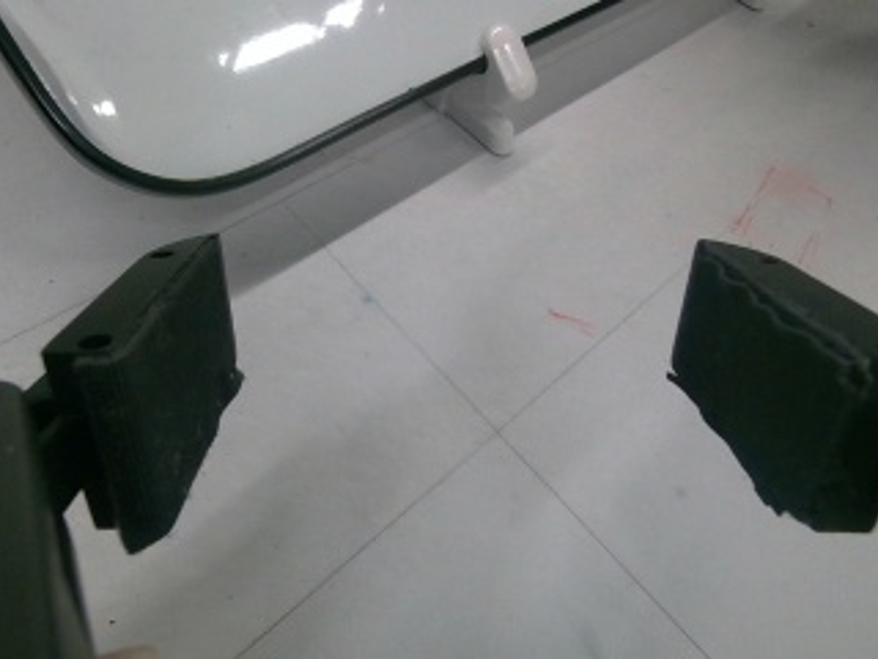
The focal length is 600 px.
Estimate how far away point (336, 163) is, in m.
0.189
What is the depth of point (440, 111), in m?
0.208
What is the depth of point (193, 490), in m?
0.133
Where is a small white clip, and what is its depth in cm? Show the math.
Location: (478, 97)
Edge pixels: (469, 132), (526, 51)
Size in the image = √((526 - 469)² + (132 - 51)²) = 99 px
Physical size ≈ 3.3 cm
Distance = focal length × physical size / size in the image = 600 × 3.3 / 99 = 20.0 cm
